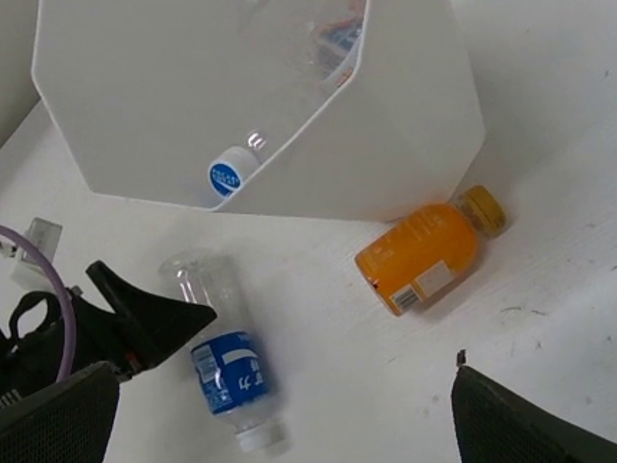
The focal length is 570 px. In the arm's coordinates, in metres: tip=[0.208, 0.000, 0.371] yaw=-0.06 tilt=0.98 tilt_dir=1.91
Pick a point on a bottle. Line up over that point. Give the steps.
Bottle: pixel (227, 361)
Going straight down, the gripper lands at: (520, 327)
Error right in the image ≈ -0.260 m
Error up in the image ≈ -0.039 m
Image right, in the arm's axes = (cos(yaw), sin(yaw)) = (cos(-0.06), sin(-0.06)) = (0.998, -0.060)
Image up, in the arm's axes = (-sin(yaw), cos(yaw)) = (0.060, 0.998)
Move = error right · image right + error up · image up = -0.260 · (0.998, -0.060) + (-0.039) · (0.060, 0.998) = (-0.262, -0.023) m
New position = tip + move = (0.208, 0.000) + (-0.262, -0.023) = (-0.054, -0.023) m
Length of the move = √((-0.262)² + (-0.023)²) = 0.263 m
Lined up before moving (within 0.02 m)? 0.263 ≥ 0.02, so no
